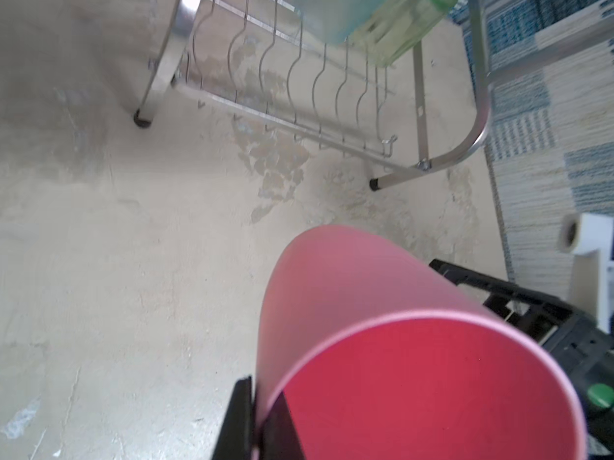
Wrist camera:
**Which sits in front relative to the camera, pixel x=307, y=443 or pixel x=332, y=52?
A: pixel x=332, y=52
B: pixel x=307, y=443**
B: pixel x=307, y=443

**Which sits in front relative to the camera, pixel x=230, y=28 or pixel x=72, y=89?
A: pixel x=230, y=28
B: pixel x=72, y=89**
B: pixel x=72, y=89

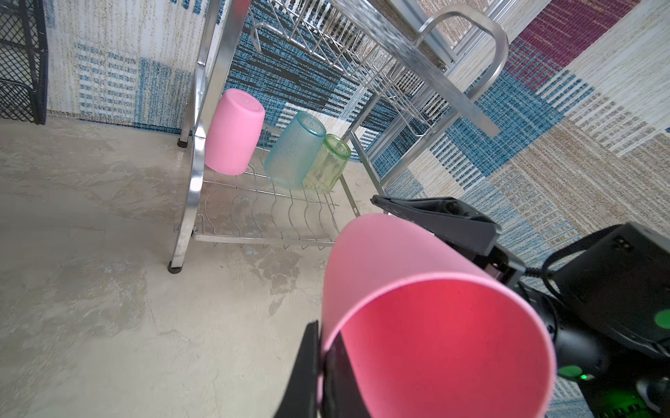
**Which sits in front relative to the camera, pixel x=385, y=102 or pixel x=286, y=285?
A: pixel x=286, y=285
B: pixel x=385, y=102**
A: pixel x=286, y=285

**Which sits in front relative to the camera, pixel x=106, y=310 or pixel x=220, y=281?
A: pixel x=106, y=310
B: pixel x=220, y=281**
A: pixel x=106, y=310

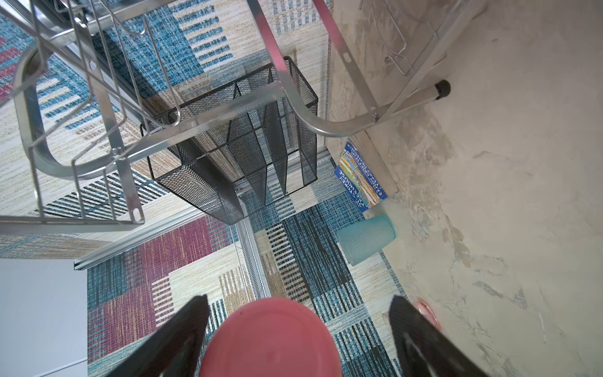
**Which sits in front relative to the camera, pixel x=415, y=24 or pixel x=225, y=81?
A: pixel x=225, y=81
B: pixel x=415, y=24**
B: pixel x=415, y=24

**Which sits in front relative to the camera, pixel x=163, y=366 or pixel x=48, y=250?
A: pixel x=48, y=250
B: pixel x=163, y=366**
B: pixel x=163, y=366

